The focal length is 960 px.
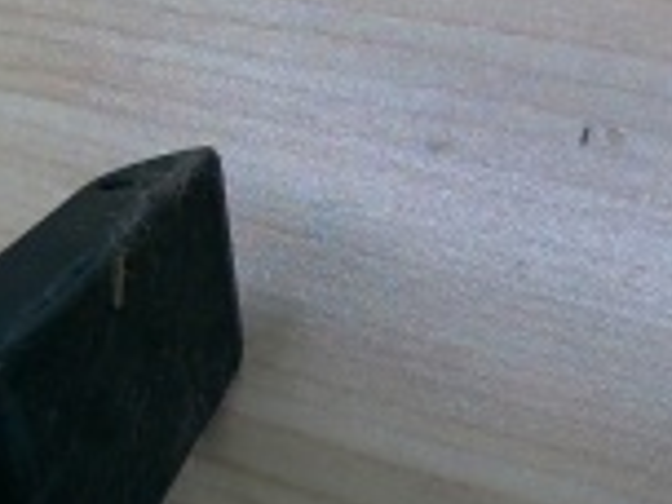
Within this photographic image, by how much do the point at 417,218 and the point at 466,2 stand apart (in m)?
0.03

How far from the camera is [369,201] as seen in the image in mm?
109

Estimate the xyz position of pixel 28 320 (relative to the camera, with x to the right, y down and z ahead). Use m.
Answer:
(-0.019, 0.004, 0.068)

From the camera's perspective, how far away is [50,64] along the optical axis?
0.12 metres

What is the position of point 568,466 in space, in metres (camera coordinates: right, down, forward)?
(0.023, 0.021, 0.094)

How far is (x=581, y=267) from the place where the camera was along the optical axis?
101 millimetres

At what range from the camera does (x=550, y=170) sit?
106mm

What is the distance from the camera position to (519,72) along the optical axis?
0.11 m

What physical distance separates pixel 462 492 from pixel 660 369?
23 mm

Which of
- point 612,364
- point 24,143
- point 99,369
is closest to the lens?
point 99,369

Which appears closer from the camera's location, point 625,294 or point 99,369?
point 99,369

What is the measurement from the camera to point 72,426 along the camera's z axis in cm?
7.1

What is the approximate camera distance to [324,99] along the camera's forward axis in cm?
11.5

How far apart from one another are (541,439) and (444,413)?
0.01 m

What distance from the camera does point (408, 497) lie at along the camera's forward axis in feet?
0.32

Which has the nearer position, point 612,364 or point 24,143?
point 612,364

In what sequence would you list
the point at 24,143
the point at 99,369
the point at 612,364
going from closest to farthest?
the point at 99,369, the point at 612,364, the point at 24,143

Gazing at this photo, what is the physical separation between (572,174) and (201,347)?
1.74 inches

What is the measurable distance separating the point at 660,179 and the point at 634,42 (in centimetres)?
1.9

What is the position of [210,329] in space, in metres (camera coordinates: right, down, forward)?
(-0.010, 0.007, 0.090)

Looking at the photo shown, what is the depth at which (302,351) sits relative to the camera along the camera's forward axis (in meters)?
0.10

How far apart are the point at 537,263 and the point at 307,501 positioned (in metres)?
0.03
